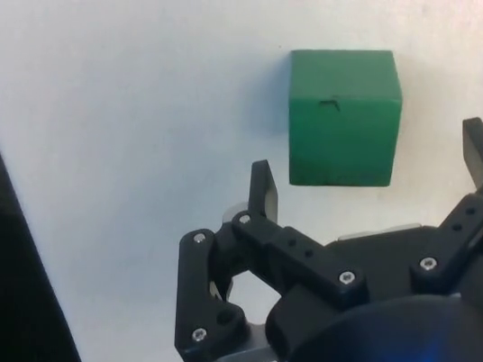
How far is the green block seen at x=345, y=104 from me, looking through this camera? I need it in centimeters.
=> 24.0 centimeters
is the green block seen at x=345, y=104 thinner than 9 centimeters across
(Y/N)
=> Y
